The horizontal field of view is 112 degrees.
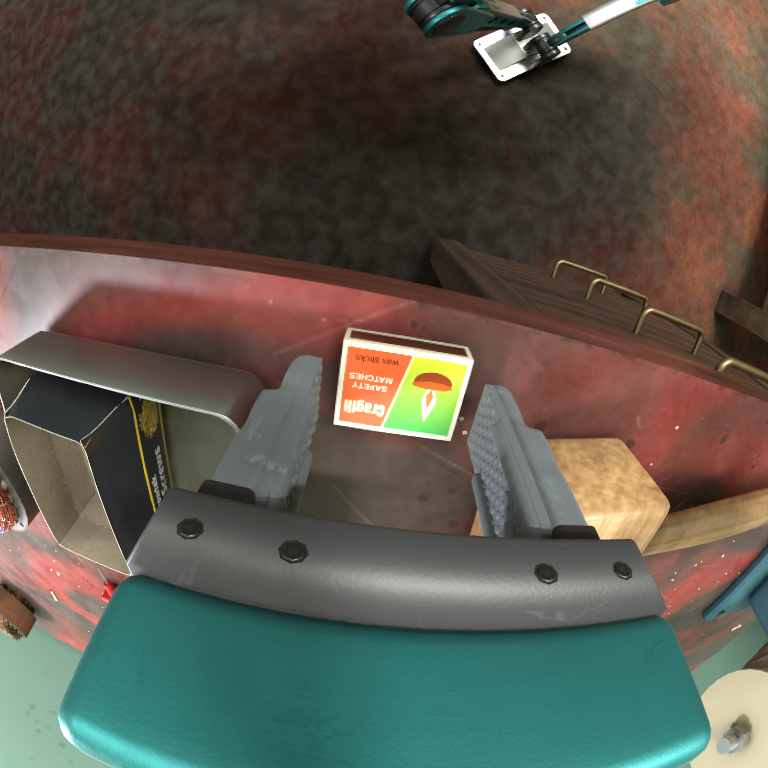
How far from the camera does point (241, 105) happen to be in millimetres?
698

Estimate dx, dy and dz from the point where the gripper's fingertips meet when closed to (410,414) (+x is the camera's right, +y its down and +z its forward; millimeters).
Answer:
(5, 6, 10)

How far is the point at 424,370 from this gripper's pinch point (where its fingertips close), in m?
0.02

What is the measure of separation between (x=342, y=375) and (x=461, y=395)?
0.05 m

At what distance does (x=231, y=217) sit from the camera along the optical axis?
826 mm

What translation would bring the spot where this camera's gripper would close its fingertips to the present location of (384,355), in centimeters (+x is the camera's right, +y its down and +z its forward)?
(-0.6, -1.8, -0.2)

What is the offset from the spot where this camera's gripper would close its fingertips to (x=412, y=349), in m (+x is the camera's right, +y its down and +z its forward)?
(0.005, -0.020, -0.003)

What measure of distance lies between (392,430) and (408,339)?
0.04 meters

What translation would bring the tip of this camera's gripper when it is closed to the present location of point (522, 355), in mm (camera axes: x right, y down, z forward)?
(54, -19, 11)

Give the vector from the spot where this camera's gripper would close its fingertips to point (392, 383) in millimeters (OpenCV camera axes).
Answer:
(-3, -7, 3)

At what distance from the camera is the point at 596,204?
2.556 ft

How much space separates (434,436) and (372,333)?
0.05m

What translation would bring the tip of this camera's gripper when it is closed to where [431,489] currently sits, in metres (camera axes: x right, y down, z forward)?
(0.019, 0.048, 0.048)

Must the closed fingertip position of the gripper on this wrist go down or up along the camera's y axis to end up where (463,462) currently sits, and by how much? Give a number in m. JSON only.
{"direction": "down", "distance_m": 0.032}

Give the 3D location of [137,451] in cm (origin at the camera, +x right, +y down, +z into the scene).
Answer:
(-11.5, 3.2, 15.8)

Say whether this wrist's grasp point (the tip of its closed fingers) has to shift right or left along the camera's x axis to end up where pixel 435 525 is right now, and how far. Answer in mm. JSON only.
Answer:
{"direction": "right", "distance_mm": 23}

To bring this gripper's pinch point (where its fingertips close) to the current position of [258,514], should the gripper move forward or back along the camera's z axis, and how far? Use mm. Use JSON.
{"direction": "back", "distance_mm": 90}

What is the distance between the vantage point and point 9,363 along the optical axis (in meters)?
0.14

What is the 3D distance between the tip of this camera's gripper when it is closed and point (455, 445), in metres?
0.05

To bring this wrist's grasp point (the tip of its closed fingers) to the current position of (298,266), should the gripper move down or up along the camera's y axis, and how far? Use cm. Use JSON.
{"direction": "up", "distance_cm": 6.0}
